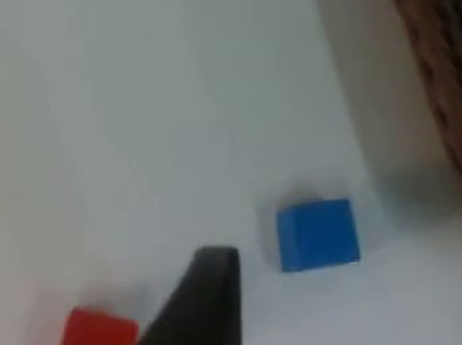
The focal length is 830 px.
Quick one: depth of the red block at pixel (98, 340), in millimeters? 331 millimeters
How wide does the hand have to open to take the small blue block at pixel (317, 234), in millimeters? 35 millimeters
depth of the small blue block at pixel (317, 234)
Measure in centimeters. 36.7 centimeters
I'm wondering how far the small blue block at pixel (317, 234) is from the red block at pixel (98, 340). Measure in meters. 0.102 meters
